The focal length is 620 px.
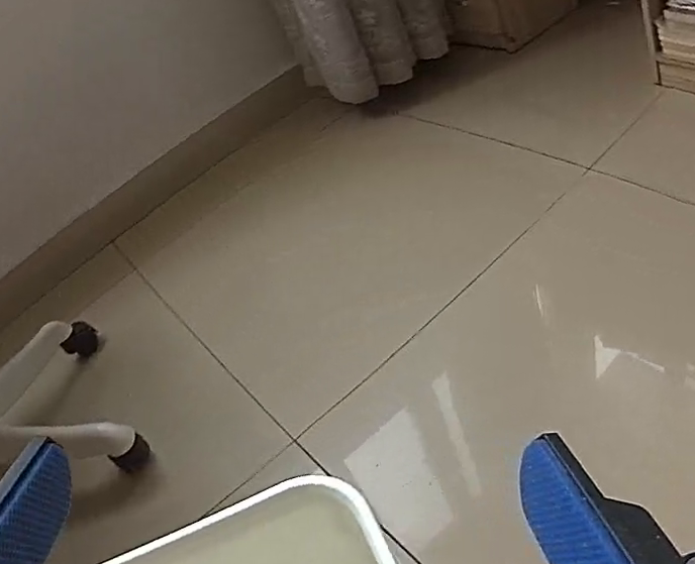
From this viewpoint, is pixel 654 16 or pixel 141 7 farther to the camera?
pixel 141 7

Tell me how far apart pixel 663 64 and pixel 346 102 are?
0.631 meters

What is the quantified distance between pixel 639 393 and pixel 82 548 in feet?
2.293

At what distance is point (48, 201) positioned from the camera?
1187 millimetres

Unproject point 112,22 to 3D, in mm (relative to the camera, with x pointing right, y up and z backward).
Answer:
(-470, 531, -1127)

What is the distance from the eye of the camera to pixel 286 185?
1182mm

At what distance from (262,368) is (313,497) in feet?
1.613

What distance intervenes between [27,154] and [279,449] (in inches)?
32.56

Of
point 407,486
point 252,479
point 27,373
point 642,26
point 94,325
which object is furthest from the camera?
point 642,26

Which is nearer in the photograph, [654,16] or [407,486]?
[407,486]

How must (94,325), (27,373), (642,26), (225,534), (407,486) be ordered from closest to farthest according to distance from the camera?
1. (225,534)
2. (407,486)
3. (27,373)
4. (94,325)
5. (642,26)

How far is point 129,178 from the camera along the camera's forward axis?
1.271 metres

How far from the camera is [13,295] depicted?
3.909 ft

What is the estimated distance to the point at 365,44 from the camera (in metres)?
1.175

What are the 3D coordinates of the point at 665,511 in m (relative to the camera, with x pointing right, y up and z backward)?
(0.308, -0.218, -0.514)

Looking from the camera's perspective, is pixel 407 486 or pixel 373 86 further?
pixel 373 86

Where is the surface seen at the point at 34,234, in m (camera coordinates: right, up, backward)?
(-0.654, 0.100, -1.191)

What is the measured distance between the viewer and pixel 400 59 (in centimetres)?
120.7

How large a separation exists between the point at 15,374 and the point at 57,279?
0.412m

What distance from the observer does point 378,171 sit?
1.098 metres

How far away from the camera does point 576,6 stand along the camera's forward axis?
52.71 inches

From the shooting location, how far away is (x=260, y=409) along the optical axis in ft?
2.596

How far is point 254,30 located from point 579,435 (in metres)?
1.100
